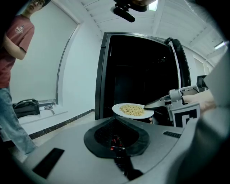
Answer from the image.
Relative to the camera, is point <75, 120> farther off than the fridge near <140, 72>?
yes
Relative to the camera, is point <78, 101> farther off than point <106, 47>?
yes
Relative to the camera, is point <93, 112> farther off than point <78, 94>?
yes
Does the gap between the lens and point <76, 53> exceed 200 centimetres?
no
Point <75, 93> — depth?
103.9 centimetres
